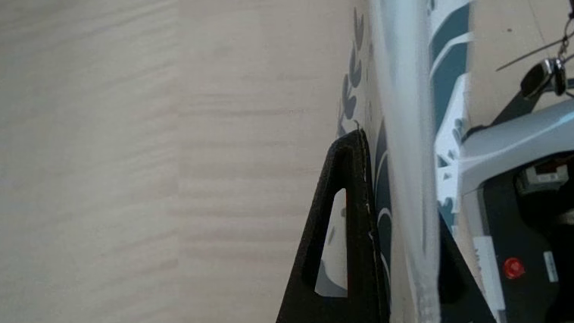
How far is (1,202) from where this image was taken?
0.262 m

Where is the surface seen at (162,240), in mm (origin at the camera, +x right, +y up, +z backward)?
(-57, -37, -234)

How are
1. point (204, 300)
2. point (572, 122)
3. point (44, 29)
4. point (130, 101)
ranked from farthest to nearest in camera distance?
point (572, 122) > point (44, 29) > point (130, 101) > point (204, 300)

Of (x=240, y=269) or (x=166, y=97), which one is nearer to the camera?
(x=240, y=269)

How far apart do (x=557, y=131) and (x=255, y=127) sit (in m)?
0.631

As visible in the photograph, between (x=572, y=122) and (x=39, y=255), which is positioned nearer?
(x=39, y=255)

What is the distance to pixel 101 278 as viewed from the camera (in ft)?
0.765

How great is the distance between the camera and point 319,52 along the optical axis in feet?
0.831

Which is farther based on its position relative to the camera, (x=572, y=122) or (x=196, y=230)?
(x=572, y=122)

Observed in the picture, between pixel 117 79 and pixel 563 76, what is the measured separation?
457 millimetres

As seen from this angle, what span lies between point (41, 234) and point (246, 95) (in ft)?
0.398

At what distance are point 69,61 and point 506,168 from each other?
63.0cm

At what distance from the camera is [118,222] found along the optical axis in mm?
242

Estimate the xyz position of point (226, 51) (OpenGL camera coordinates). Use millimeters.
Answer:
(-32, 59, -266)

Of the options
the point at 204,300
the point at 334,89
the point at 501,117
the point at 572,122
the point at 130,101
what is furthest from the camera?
the point at 501,117

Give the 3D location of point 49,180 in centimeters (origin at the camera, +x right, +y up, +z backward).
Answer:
(-12.0, -1.0, -26.0)

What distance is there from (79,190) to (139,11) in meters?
0.109

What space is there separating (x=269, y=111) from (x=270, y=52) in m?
0.035

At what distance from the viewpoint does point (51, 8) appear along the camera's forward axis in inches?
12.08

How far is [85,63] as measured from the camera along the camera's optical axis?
28.4 centimetres

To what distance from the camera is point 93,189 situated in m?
0.252

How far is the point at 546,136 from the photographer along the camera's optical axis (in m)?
0.717

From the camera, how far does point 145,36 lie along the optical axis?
0.282 metres
